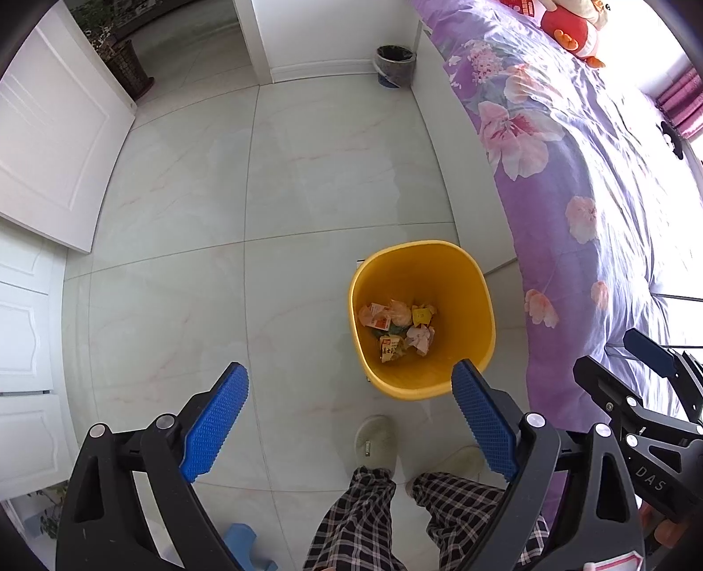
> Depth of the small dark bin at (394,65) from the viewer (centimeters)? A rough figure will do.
78 cm
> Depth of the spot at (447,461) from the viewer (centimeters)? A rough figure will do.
64 cm
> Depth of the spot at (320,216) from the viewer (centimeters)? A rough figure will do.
80 cm
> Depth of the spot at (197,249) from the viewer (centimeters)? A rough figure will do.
78 cm
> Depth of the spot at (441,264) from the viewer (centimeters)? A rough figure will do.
45 cm
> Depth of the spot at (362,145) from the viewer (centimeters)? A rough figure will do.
86 cm
